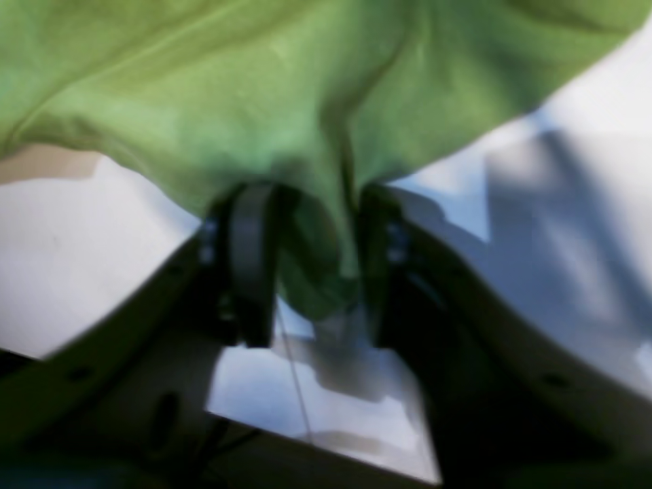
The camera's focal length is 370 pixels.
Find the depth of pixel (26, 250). approximately 207 millimetres
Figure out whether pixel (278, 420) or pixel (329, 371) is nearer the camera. pixel (329, 371)
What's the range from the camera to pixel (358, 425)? approximately 143 millimetres
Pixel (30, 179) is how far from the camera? approximately 176 millimetres
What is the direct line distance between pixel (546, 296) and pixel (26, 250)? approximately 254 millimetres
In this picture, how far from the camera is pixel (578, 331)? approximately 98 millimetres
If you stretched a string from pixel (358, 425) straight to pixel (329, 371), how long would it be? approximately 26 millimetres
